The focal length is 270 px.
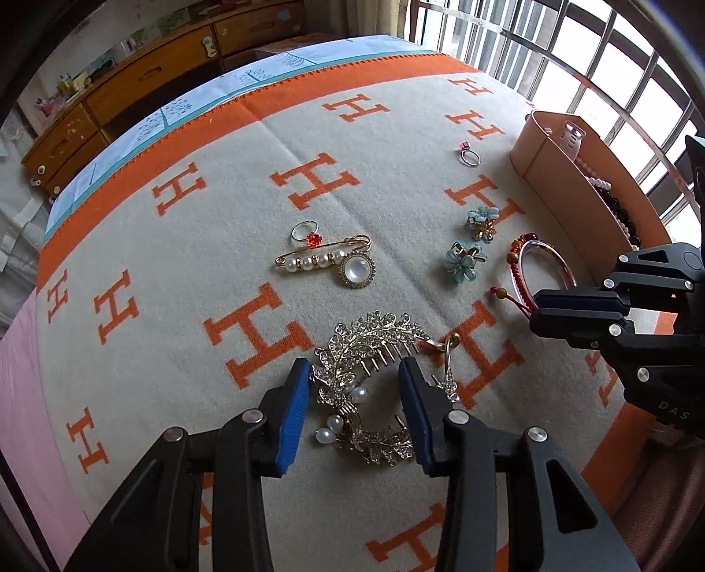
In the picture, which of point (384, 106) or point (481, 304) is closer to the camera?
point (481, 304)

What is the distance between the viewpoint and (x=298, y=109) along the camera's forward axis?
0.209m

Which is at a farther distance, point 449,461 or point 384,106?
point 384,106

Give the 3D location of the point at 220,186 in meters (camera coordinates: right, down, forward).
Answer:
(-0.097, -0.083, 0.174)

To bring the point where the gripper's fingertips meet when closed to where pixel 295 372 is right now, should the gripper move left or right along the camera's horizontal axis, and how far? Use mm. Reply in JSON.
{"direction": "left", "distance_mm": 22}

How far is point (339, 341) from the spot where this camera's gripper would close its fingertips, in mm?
14

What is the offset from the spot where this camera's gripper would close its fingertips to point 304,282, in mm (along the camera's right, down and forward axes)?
(-25, -43, 15)

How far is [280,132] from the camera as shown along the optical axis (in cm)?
19.5

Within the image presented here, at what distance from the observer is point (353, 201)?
6.50 inches

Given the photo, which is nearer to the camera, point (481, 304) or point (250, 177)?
point (481, 304)

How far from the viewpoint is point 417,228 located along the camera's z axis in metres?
0.158

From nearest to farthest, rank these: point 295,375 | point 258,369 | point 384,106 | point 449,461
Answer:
point 449,461, point 295,375, point 258,369, point 384,106

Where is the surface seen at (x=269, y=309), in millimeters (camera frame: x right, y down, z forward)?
(-43, 6, 140)

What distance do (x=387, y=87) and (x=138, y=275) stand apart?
0.971 ft

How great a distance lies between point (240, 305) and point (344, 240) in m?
0.068

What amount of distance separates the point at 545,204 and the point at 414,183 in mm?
115

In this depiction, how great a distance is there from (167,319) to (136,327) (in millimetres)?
28

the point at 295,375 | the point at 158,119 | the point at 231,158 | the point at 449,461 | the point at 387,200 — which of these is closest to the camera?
the point at 449,461

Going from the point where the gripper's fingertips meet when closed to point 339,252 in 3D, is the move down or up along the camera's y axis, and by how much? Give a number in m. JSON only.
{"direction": "up", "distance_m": 0.059}

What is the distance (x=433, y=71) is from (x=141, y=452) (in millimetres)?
482

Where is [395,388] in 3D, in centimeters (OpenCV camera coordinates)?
(2.1, 4.4, 12.5)

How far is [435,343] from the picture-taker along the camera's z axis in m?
0.131

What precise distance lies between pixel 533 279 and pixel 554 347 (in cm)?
4.6

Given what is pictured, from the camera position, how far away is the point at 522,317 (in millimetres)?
137

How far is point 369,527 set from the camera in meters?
0.100

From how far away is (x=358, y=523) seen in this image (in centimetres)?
10.1

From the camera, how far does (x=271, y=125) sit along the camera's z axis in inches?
7.88
